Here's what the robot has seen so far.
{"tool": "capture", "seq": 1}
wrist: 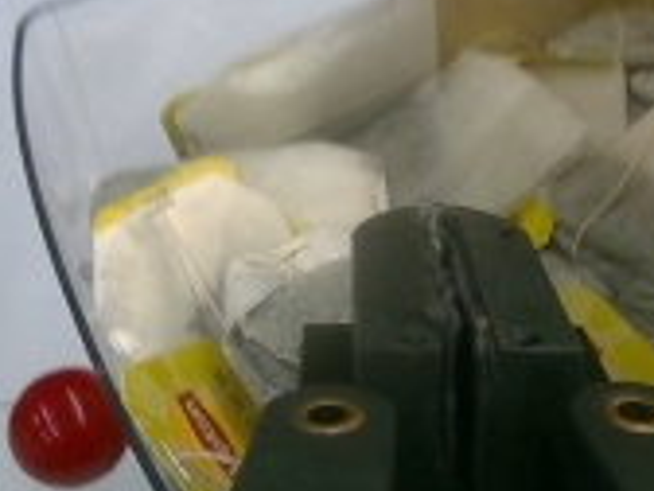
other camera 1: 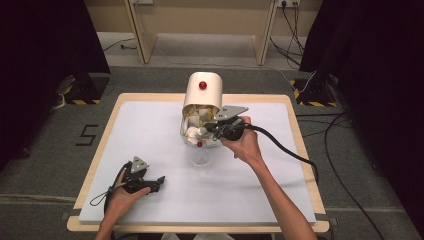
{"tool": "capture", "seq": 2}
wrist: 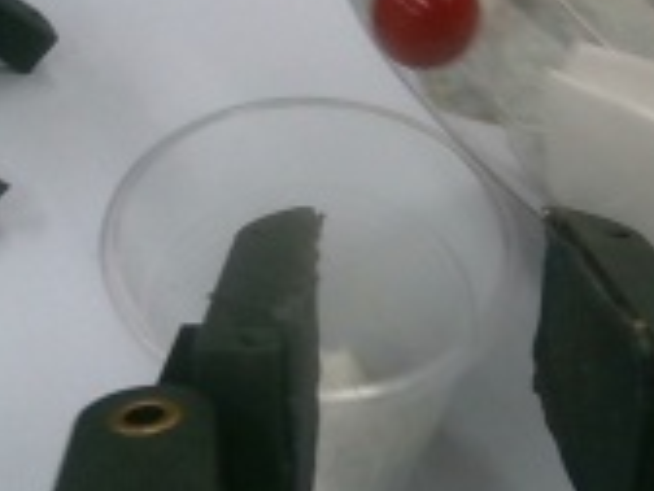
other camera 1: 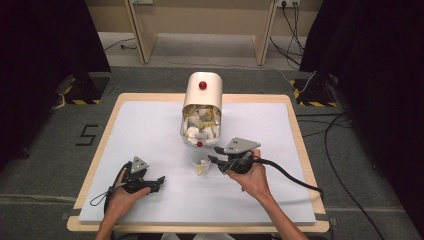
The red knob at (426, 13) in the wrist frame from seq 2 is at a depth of 4.9 inches.
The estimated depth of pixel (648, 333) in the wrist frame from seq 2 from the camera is 3.0 inches.
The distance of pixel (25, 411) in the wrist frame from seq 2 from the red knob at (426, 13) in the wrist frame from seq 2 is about 6.3 inches.
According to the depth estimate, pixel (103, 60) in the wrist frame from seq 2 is 12.9 inches from the camera.
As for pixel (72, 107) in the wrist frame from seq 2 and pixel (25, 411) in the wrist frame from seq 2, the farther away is pixel (72, 107) in the wrist frame from seq 2.
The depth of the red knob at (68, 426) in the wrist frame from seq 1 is 4.7 inches.
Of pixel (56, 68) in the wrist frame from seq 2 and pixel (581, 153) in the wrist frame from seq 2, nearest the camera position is pixel (581, 153) in the wrist frame from seq 2.
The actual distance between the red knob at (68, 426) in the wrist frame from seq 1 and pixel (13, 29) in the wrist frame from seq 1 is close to 11.6 inches.
